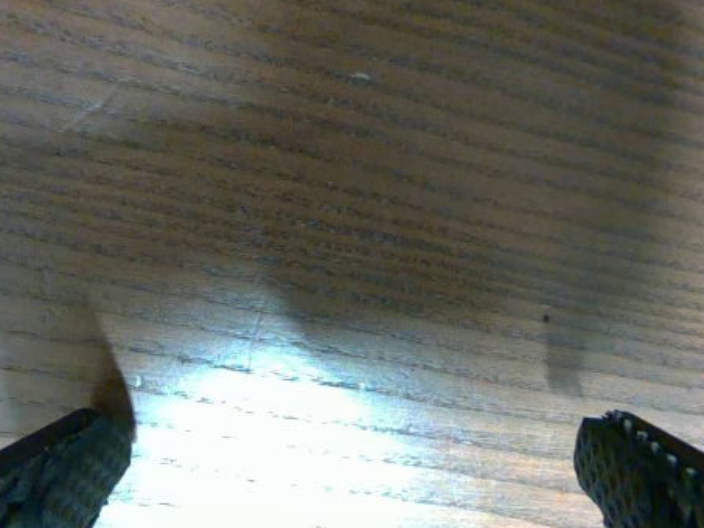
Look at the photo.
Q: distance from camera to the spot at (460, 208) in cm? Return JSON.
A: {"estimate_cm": 9.4}
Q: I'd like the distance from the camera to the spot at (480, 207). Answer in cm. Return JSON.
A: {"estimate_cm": 9.5}
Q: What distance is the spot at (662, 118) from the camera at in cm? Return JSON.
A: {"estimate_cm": 9.5}
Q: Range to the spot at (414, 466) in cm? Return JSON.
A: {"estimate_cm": 11.0}
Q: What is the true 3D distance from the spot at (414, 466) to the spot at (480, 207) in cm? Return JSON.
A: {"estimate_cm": 5.8}
